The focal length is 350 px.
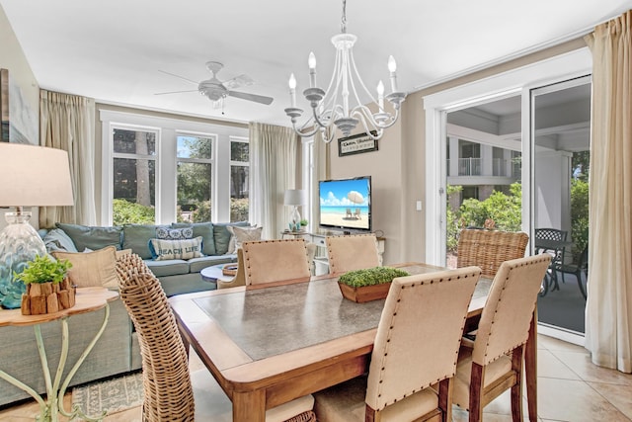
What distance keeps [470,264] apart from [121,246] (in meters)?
4.04

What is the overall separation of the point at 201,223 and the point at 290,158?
198 centimetres

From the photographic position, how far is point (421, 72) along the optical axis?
3.47 meters

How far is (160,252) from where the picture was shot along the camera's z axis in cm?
434

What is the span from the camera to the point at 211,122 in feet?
18.3

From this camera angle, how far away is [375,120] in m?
2.32

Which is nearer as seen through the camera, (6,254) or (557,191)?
(6,254)

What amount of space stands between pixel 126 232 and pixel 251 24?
3.19m

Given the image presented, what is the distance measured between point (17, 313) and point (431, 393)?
1.73 m

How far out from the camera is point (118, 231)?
14.4 feet

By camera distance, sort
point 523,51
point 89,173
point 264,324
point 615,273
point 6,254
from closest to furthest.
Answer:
point 264,324 < point 6,254 < point 615,273 < point 523,51 < point 89,173

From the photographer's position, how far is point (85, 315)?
2.08 metres

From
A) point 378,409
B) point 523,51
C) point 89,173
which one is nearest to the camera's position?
point 378,409

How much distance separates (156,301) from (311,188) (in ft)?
17.1

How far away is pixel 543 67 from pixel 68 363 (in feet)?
13.5

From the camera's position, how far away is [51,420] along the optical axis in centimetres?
158

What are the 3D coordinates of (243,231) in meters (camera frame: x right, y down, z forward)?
(-1.03, 0.29, 4.88)

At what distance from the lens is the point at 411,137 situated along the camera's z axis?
410 centimetres

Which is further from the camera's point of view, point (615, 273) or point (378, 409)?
point (615, 273)

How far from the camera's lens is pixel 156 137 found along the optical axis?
518cm

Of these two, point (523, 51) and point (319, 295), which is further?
point (523, 51)

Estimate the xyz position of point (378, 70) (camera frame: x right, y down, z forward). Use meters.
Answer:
(0.62, -1.38, 3.40)

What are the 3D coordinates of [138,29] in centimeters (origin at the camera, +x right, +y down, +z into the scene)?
(-136, -140, 266)
